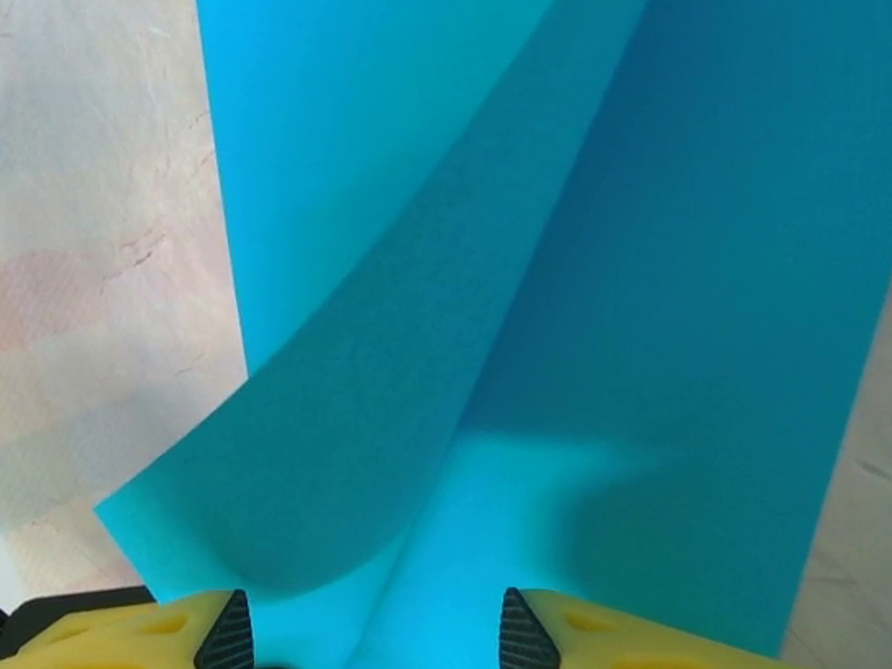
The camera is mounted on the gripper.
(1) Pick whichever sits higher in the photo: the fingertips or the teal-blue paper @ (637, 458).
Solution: The teal-blue paper @ (637, 458)
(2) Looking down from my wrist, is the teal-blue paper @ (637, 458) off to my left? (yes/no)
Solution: No
